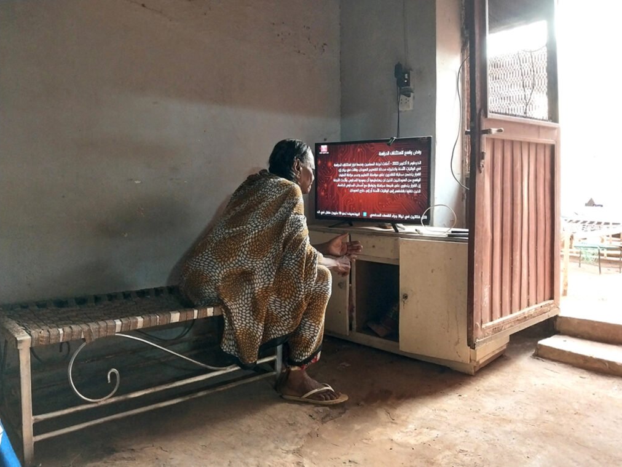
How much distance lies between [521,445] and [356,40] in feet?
8.79

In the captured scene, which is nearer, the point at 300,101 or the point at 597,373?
the point at 597,373

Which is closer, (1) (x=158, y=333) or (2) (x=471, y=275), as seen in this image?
(2) (x=471, y=275)

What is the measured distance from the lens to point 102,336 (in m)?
1.74

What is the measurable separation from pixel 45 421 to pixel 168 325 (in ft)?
2.52

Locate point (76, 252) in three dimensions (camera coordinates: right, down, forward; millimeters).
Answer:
(-1114, 90, 2311)

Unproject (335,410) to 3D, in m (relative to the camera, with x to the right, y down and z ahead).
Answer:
(0.11, 0.75, 2.07)

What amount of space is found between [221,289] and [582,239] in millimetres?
3979

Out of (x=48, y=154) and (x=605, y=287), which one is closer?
(x=48, y=154)

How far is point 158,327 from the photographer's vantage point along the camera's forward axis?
2602mm

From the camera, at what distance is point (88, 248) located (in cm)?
235

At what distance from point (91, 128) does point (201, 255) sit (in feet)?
2.88

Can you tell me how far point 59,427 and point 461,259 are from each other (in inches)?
73.1

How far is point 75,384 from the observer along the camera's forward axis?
230 centimetres

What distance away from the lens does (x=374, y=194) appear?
2.81 m

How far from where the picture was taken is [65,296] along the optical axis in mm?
2286

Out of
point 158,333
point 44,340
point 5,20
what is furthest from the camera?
point 158,333

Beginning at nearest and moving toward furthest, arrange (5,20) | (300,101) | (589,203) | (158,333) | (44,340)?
(44,340) < (5,20) < (158,333) < (300,101) < (589,203)

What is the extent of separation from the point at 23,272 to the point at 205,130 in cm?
116

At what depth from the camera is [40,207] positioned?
2198 mm

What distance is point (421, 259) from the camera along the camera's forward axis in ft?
8.08

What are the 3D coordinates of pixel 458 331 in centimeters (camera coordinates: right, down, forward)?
(71, 48, 235)

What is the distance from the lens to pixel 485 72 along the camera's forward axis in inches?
86.7
